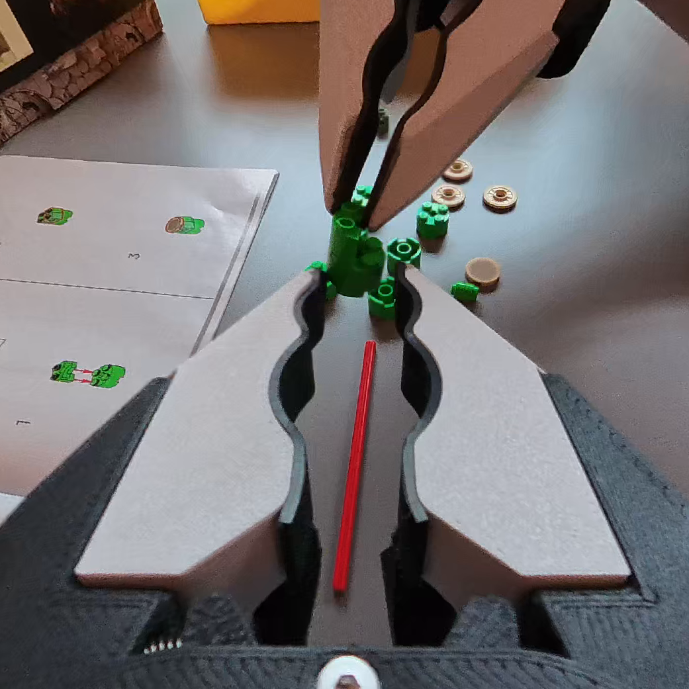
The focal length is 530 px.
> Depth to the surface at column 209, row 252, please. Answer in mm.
266
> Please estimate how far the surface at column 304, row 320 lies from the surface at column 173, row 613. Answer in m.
0.062
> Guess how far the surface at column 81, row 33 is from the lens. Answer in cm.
35.2
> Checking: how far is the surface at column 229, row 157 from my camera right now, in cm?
31.2
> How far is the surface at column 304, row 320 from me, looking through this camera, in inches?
4.5
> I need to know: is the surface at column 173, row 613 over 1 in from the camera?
Yes.
